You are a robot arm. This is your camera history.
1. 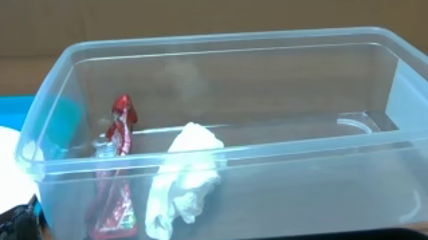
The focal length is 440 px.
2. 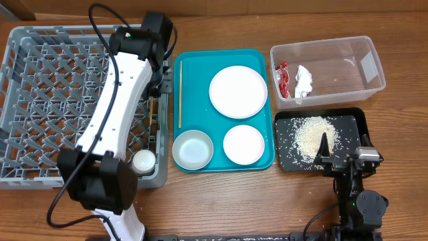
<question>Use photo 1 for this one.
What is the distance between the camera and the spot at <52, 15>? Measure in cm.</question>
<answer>60.5 centimetres</answer>
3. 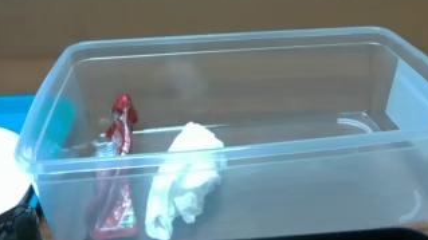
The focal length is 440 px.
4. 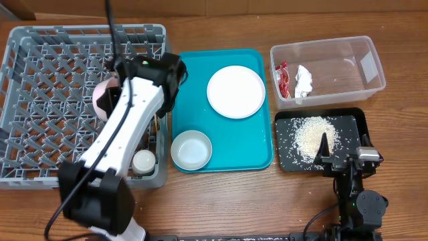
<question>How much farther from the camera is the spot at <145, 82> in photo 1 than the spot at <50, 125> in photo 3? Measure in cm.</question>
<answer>11.0 centimetres</answer>
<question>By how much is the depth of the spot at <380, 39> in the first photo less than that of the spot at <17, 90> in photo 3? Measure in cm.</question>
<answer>12.7 centimetres</answer>
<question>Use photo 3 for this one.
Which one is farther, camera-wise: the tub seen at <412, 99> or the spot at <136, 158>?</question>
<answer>the tub seen at <412, 99></answer>
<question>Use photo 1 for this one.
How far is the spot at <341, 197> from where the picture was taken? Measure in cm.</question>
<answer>31.4 centimetres</answer>
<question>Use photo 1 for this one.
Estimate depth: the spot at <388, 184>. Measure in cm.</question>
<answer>31.2 centimetres</answer>
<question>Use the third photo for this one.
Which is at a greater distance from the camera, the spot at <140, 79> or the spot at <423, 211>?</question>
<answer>the spot at <140, 79></answer>
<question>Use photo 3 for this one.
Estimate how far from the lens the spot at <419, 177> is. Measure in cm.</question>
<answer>31.3 centimetres</answer>
